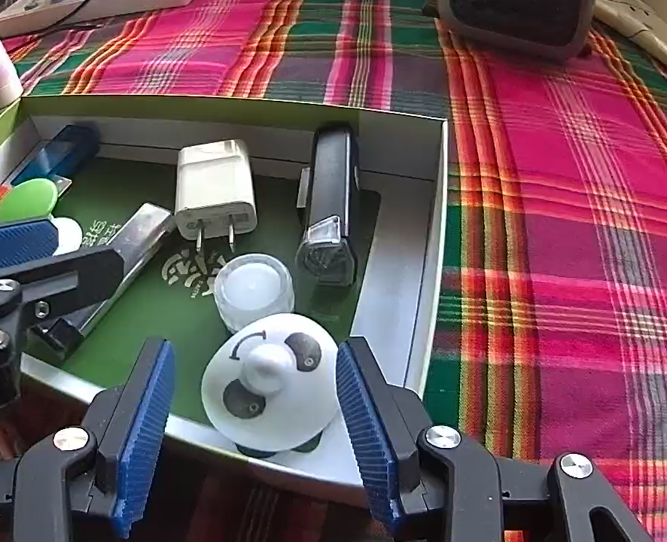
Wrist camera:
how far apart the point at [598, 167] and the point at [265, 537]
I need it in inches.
My estimate is 9.3 inches.
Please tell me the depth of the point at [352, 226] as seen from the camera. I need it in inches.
The camera is 6.5 inches from the point at [352, 226].
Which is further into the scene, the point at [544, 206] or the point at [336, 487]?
Looks like the point at [544, 206].
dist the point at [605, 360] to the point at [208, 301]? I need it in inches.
They're about 6.2 inches apart.
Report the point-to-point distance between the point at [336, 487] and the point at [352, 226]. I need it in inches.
3.6 inches
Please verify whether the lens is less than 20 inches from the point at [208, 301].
yep
